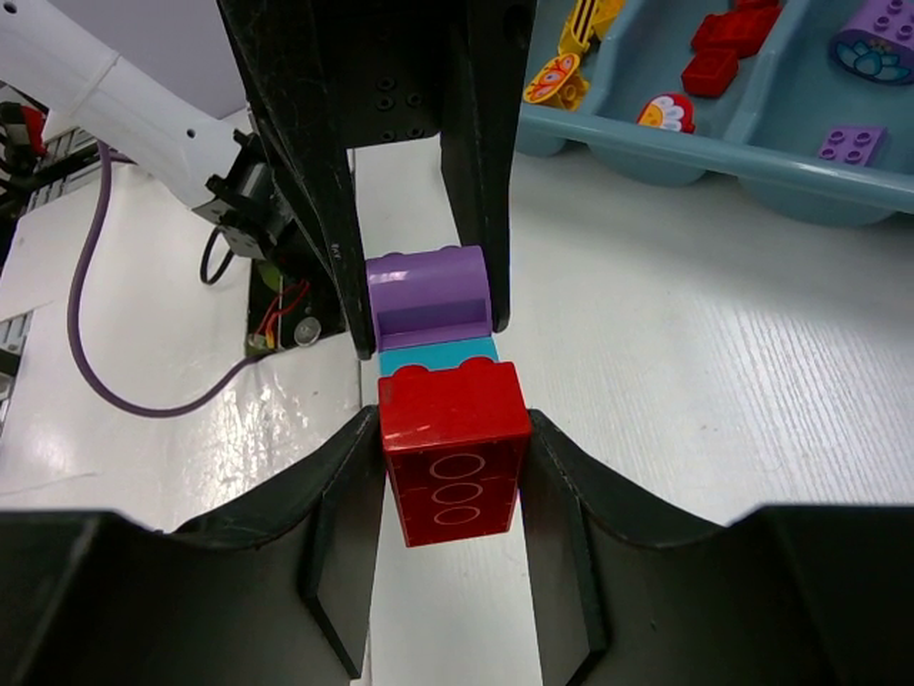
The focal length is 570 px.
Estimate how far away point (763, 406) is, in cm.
36.9
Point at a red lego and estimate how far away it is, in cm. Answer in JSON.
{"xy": [454, 425], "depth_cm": 12.0}
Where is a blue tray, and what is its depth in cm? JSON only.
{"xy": [763, 132], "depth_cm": 40.3}
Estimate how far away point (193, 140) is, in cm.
42.5
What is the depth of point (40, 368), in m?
0.696
